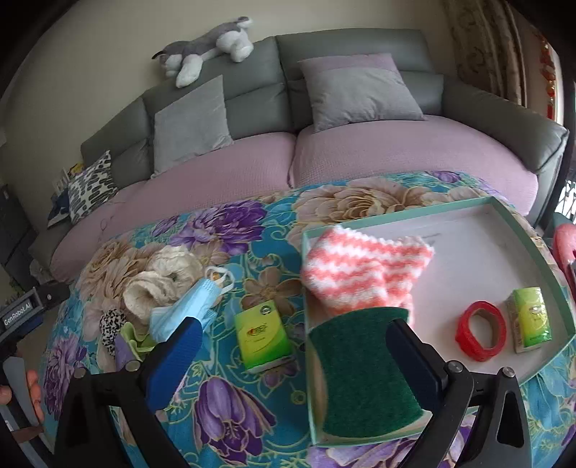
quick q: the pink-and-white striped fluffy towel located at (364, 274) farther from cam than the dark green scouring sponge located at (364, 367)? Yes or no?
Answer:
yes
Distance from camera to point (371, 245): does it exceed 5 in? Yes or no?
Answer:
yes
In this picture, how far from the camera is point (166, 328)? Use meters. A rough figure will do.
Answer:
0.18 m
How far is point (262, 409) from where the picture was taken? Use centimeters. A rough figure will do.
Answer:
17 cm
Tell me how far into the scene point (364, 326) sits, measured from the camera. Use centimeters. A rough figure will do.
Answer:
14 cm
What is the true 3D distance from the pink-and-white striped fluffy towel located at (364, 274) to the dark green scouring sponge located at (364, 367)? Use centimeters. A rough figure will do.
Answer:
8 cm
